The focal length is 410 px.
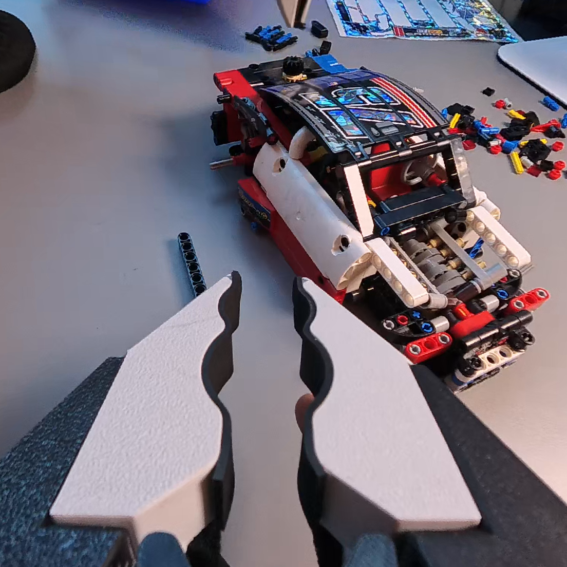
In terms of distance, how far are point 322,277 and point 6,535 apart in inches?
6.74

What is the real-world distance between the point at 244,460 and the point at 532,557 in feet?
0.434

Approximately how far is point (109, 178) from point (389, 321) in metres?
0.206

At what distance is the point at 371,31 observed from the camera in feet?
1.512

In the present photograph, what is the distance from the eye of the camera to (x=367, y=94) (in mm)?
234

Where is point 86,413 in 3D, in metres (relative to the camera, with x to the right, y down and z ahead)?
(-0.039, 0.026, 0.078)

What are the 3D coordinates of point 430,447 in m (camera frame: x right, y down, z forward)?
(0.026, 0.030, 0.073)

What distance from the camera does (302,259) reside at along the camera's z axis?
0.226 m

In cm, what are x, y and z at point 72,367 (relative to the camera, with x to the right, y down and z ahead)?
(-10.1, 4.1, 19.2)

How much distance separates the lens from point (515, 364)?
215mm

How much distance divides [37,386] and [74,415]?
13.2cm

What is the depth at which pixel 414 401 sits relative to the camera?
83mm

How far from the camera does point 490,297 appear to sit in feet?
0.683

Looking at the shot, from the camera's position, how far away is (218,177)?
291 millimetres

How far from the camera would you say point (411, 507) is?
62 millimetres

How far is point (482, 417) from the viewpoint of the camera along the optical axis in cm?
19.5
